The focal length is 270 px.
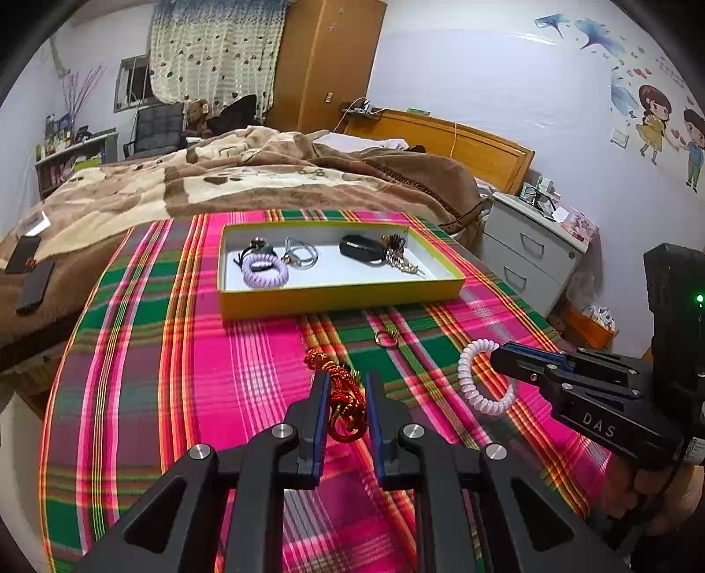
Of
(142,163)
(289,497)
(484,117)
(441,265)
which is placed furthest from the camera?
(484,117)

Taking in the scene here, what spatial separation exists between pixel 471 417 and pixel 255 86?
2867 millimetres

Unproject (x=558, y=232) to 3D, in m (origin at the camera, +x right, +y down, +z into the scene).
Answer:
(0.702, -0.255, 0.684)

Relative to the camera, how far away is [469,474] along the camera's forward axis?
63 mm

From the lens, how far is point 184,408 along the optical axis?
0.517 ft

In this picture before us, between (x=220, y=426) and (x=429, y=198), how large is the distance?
2.981 feet

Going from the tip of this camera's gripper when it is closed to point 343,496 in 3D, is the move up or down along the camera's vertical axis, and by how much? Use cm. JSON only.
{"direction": "down", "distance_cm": 8.1}

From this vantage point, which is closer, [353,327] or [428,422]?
[428,422]

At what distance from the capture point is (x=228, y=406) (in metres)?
0.170

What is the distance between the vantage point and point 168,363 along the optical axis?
0.593ft

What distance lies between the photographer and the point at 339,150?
1.421 metres

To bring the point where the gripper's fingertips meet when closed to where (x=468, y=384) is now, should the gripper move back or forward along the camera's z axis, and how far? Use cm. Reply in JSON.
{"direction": "forward", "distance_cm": 2.8}

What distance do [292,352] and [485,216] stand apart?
97.3 cm

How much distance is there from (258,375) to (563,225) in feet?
3.580

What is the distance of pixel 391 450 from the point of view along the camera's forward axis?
7.3 cm

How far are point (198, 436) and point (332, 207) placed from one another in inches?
26.14

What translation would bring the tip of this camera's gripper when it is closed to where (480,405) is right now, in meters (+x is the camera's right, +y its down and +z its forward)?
(0.084, 0.027, 0.020)

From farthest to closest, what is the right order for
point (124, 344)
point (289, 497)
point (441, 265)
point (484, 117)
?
point (484, 117), point (441, 265), point (124, 344), point (289, 497)

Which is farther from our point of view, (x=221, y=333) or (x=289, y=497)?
(x=221, y=333)

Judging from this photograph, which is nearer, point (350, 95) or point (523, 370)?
point (523, 370)

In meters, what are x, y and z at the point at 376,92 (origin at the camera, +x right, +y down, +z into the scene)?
(0.211, -1.712, 1.637)

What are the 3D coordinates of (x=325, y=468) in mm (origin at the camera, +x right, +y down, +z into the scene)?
(-15, 102, 151)

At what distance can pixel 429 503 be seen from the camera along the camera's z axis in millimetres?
50

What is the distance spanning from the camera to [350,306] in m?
0.274

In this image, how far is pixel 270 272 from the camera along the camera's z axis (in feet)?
0.990

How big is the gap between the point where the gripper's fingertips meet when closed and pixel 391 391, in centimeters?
9.1

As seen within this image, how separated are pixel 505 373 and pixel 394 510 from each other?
11.7 cm
